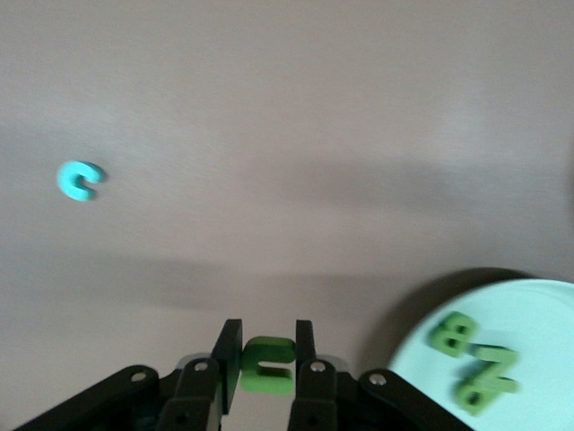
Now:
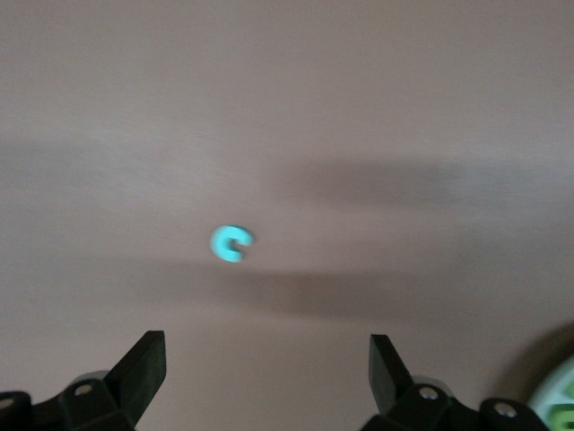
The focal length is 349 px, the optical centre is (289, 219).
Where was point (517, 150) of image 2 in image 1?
[406, 92]
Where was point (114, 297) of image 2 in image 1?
out of view
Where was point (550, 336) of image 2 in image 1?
[441, 291]
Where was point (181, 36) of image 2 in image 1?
out of view
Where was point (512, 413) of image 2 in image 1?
on the gripper
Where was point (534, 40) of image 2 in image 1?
out of view
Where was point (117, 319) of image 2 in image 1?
out of view
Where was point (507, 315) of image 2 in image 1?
[398, 269]
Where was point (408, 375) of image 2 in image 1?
on the gripper
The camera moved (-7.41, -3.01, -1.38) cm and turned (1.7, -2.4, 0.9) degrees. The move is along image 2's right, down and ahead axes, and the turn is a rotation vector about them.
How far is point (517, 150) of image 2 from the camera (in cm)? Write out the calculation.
In image 1: (406, 92)
Lens distortion: small
Without the rotation = (406, 92) rotated by (-1.7, 2.4, -0.9) degrees = (419, 100)
Disparity in x = 419 − 517 = -98 px
Pixels from centre = 419 − 289 = 130 px
Depth = (focal length × move right − pixels from centre × move ahead) ÷ disparity = (349 × (-7.41) − 130 × (-1.38)) ÷ (-98) = (-2586.09 − (-179.4)) ÷ (-98) = -2406.69 ÷ (-98) = 24.6 cm
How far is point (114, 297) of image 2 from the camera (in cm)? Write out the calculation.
In image 1: out of view, so can't triangulate
Depth by eye ≈ 25.7 cm
